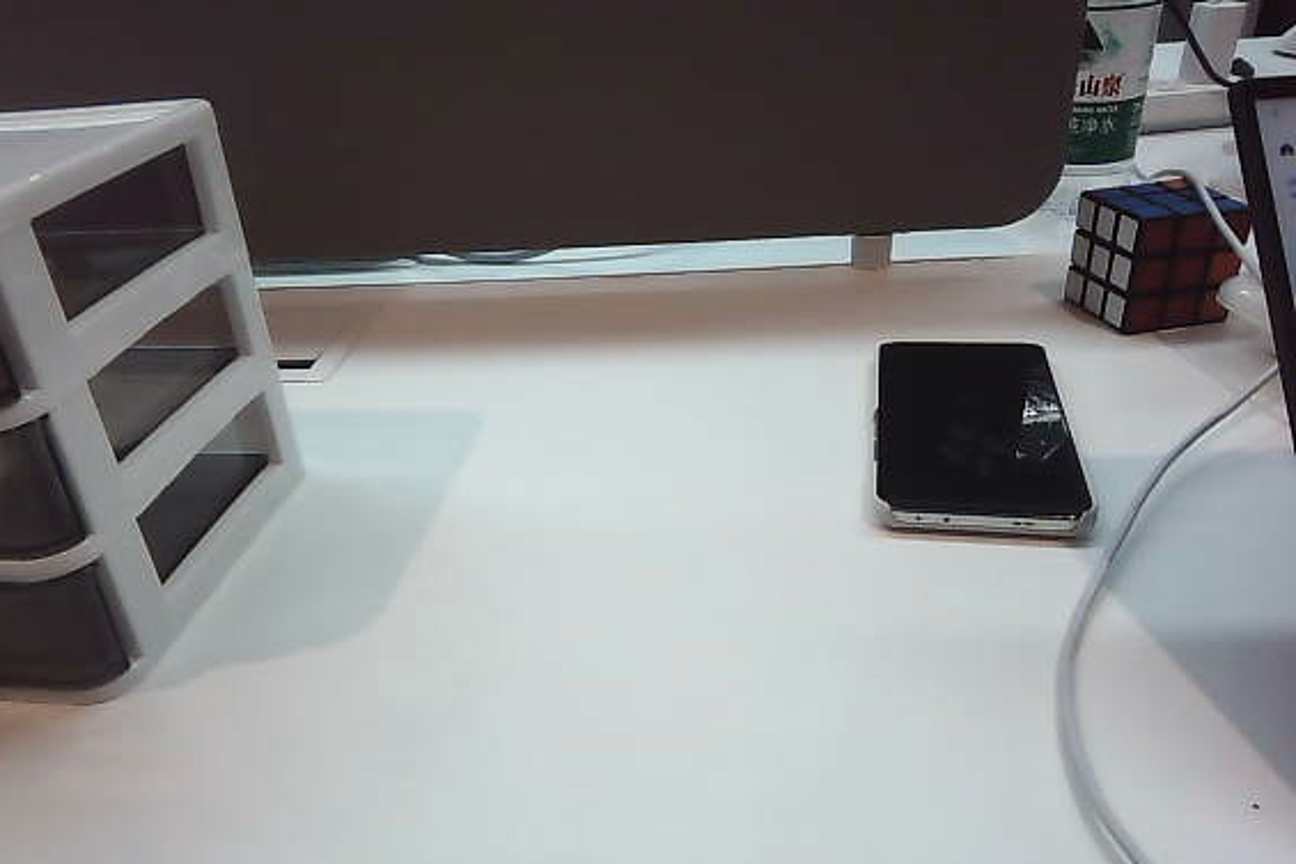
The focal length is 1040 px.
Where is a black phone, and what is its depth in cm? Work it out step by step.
Position in the image: (982, 429)
Edges: (875, 441), (1074, 441)
Size in pixels = 1074 - 875 = 199 px
True size: about 7.7 cm
Depth = focal length * true size / size in pixels = 1040 * 7.7 / 199 = 40.2 cm
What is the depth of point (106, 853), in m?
0.295
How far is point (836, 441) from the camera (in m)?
0.462
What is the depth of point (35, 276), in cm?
30.3
